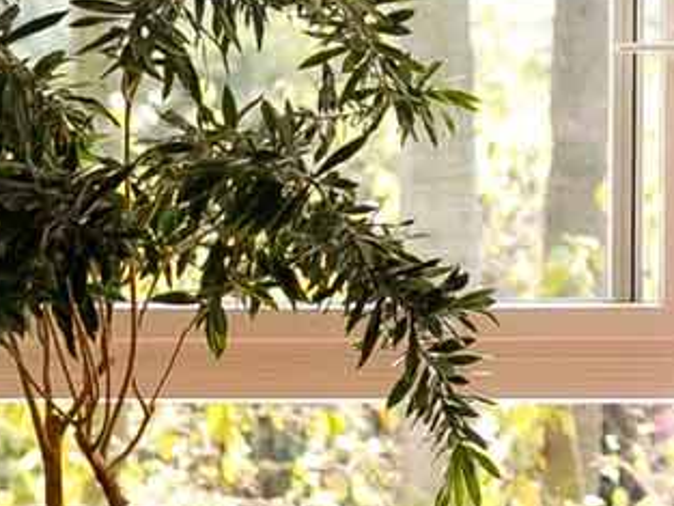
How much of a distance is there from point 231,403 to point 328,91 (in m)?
1.08

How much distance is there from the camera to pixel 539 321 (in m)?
4.13

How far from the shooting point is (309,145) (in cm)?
335

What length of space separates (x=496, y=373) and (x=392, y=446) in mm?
242

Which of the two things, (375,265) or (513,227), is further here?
(513,227)

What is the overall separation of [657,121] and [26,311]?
1237mm

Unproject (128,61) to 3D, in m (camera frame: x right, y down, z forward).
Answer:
(-0.24, -0.22, 3.22)

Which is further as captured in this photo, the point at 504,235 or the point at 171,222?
the point at 504,235

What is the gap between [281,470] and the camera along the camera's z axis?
4315mm

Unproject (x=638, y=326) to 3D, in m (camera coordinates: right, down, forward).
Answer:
(0.45, 0.11, 4.11)

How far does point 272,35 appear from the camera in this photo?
419cm

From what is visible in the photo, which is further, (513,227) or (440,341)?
(513,227)

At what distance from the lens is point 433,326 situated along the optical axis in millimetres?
3218

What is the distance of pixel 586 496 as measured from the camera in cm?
426

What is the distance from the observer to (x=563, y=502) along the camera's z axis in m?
4.27

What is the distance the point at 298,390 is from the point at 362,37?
992mm

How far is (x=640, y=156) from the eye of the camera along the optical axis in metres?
4.13

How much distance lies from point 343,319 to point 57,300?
0.93 meters

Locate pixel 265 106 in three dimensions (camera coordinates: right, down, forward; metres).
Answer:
(-0.08, -0.17, 3.18)

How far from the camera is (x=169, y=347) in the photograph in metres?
4.18

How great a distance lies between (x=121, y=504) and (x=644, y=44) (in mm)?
1197
